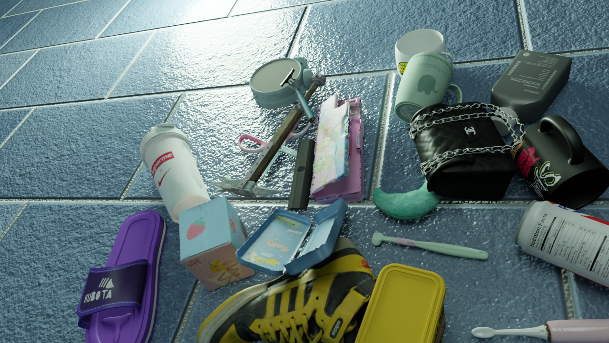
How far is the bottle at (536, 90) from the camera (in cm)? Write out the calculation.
Edge pixels: (568, 57), (521, 122)
True size across the view ≈ 13.1 cm
Apparent size = sqrt((568 - 521)^2 + (122 - 57)^2) = 80 px
Focal length ≈ 440 px
Distance from the camera = focal length * true size / apparent size = 440 * 13.1 / 80 = 72.0 cm
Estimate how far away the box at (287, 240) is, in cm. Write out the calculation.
Edge pixels: (236, 251), (339, 234)
True size across the view ≈ 14.1 cm
Apparent size = sqrt((339 - 236)^2 + (251 - 234)^2) = 104 px
Distance from the camera = focal length * true size / apparent size = 440 * 14.1 / 104 = 59.7 cm
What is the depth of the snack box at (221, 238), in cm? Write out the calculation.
Edge pixels: (199, 204), (228, 284)
True size across the view ≈ 12.7 cm
Apparent size = sqrt((228 - 199)^2 + (284 - 204)^2) = 85 px
Distance from the camera = focal length * true size / apparent size = 440 * 12.7 / 85 = 65.7 cm
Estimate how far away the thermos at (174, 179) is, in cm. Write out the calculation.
Edge pixels: (155, 125), (194, 206)
True size across the view ≈ 16.5 cm
Apparent size = sqrt((194 - 155)^2 + (206 - 125)^2) = 90 px
Distance from the camera = focal length * true size / apparent size = 440 * 16.5 / 90 = 80.7 cm
